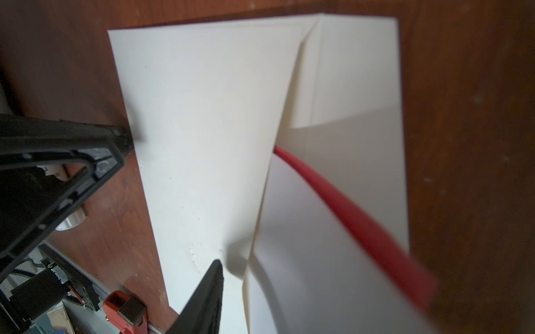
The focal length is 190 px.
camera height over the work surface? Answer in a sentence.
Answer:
The camera is 2.7 inches above the work surface.
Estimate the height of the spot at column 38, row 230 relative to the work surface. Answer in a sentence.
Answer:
The spot at column 38, row 230 is 2.1 inches above the work surface.
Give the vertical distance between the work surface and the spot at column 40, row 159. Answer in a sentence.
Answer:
The spot at column 40, row 159 is 1.7 inches above the work surface.
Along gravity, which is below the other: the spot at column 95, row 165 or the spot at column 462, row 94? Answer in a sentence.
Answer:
The one that's lower is the spot at column 462, row 94.
